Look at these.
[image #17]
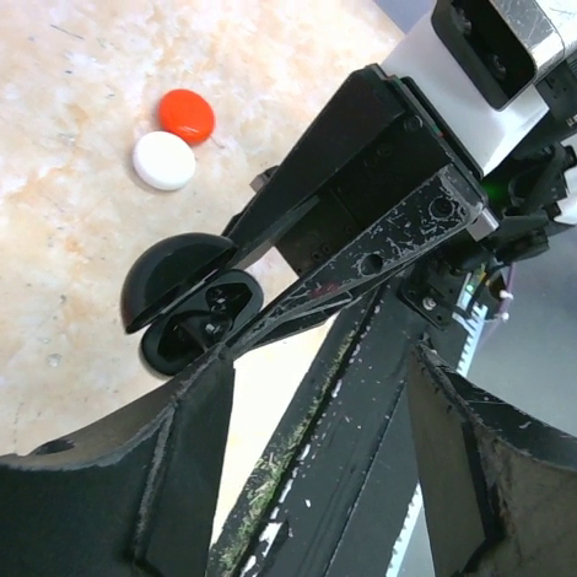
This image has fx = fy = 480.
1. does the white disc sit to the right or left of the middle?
Left
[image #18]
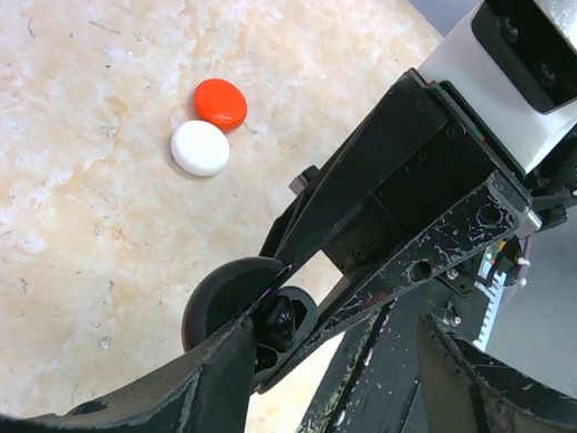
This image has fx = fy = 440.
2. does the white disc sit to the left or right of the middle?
Left
